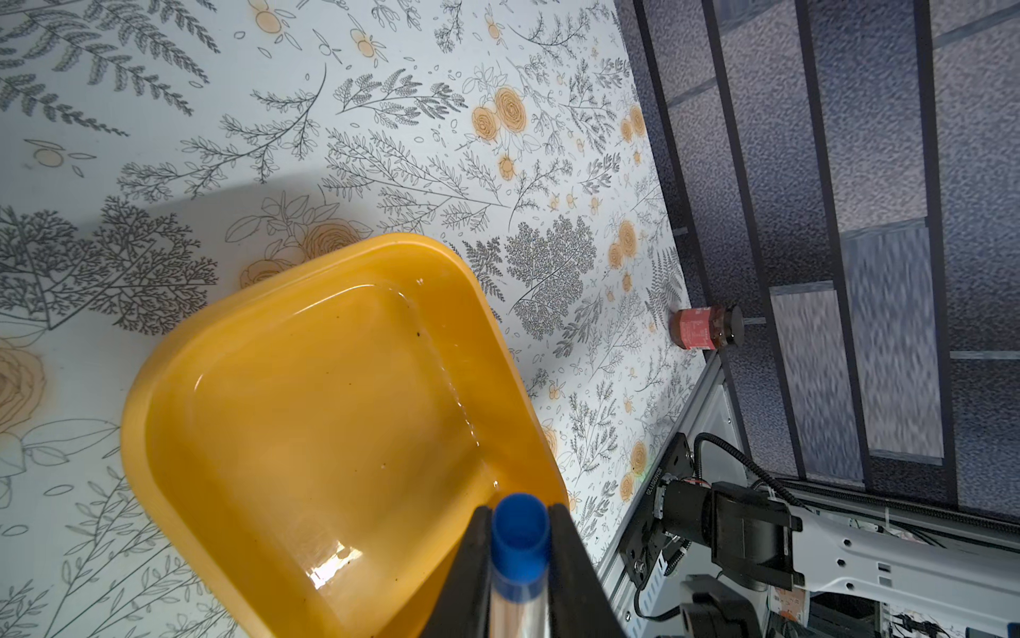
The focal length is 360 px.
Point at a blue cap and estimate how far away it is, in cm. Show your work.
Position in the image: (522, 517)
Edges: (492, 538), (549, 538)
Span in the image = 549 - 492 = 57 px
Physical span: about 1.3 cm
Depth = focal length * physical span / span in the image = 360 * 1.3 / 57 = 8.2 cm
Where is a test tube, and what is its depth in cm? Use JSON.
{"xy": [518, 596], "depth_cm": 8.0}
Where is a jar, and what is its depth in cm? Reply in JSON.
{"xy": [703, 328], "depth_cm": 49.3}
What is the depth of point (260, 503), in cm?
18.8
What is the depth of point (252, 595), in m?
0.14
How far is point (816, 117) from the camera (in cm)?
45.2
